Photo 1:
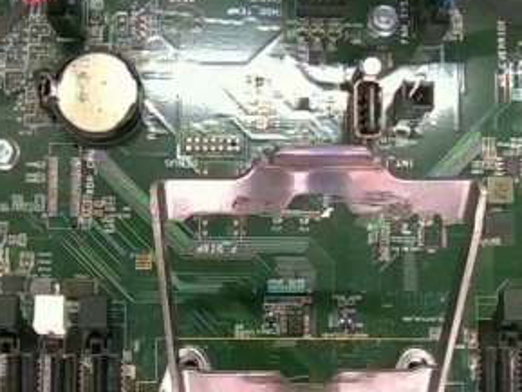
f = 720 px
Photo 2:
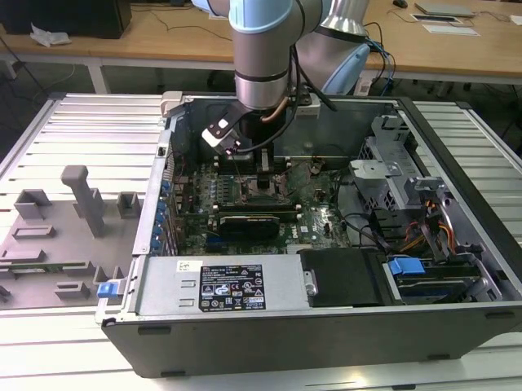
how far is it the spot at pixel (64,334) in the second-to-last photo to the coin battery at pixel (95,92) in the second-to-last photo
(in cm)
5.9 centimeters
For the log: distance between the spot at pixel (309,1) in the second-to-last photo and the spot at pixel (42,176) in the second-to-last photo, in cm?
8.0 centimeters
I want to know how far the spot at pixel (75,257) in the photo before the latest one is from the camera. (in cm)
17.7 centimeters
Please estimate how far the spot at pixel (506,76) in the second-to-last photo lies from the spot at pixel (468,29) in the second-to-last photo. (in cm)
1.6 centimeters
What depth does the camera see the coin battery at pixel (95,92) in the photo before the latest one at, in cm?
17.8 centimeters
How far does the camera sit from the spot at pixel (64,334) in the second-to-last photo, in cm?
15.9 centimeters
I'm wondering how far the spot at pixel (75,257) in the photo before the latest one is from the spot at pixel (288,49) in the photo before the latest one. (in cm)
7.5 centimeters
